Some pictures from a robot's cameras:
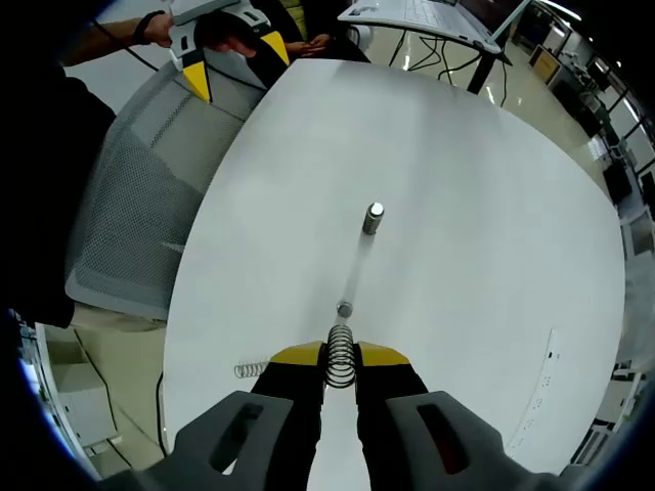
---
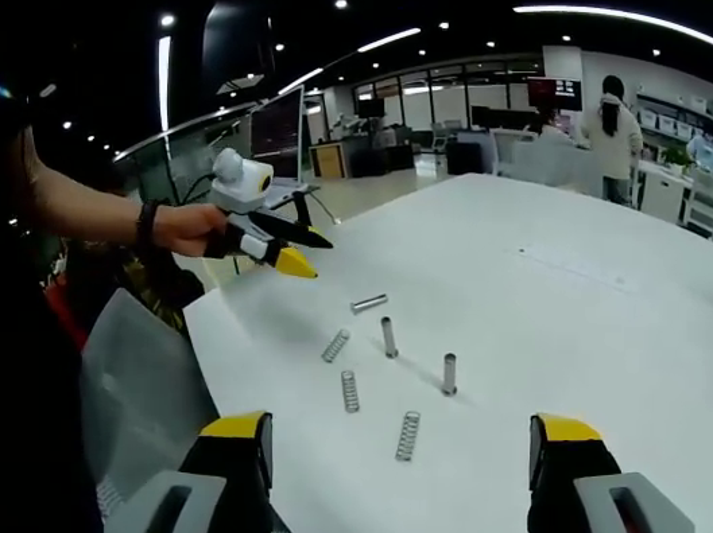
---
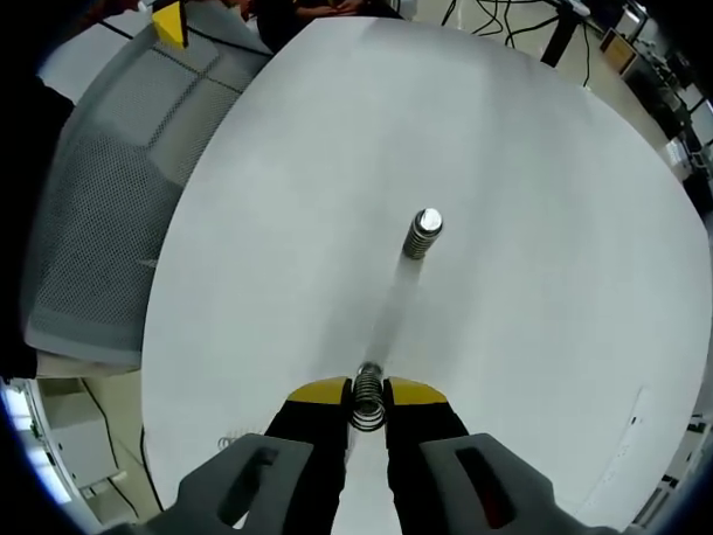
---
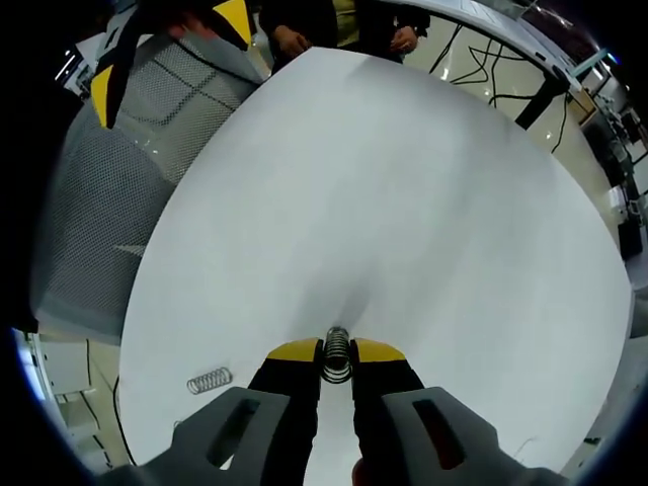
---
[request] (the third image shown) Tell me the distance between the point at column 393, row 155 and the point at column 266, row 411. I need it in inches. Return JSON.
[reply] {"answer_in": 8.9}
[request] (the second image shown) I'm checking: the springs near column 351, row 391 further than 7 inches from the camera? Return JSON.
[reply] {"answer": true}
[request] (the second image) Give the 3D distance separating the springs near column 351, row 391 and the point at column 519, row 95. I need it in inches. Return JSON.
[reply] {"answer_in": 232.4}
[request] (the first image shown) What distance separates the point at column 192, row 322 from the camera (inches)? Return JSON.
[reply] {"answer_in": 8.7}
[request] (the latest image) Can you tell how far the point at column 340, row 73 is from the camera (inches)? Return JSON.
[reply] {"answer_in": 8.9}
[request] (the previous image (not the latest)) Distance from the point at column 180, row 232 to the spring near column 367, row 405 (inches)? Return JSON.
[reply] {"answer_in": 8.7}
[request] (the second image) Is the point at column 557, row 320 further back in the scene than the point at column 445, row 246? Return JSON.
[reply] {"answer": false}
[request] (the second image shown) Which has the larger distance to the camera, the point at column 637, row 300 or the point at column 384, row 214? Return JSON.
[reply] {"answer": "point at column 384, row 214"}
